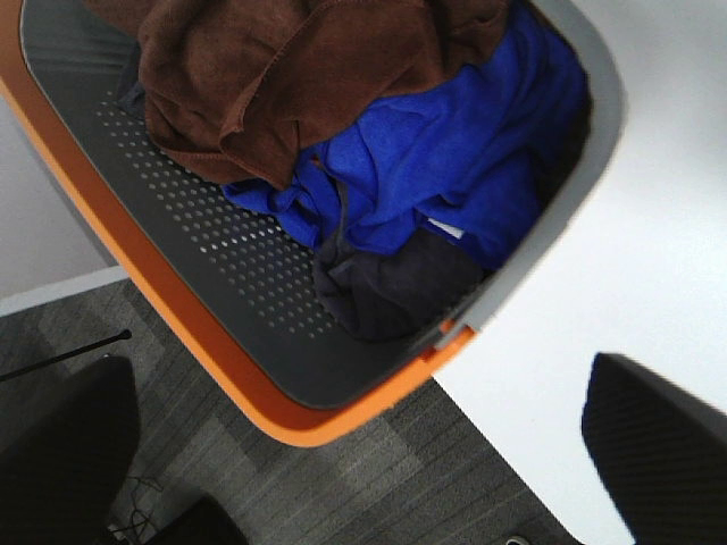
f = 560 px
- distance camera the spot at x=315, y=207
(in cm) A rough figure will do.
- 44cm
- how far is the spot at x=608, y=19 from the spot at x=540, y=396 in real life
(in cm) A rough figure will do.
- 27cm
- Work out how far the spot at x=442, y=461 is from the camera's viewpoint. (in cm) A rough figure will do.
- 133cm
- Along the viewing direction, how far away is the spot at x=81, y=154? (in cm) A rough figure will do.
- 39cm
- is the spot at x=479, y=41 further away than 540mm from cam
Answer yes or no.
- no
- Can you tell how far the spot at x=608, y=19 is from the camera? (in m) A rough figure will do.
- 0.36m
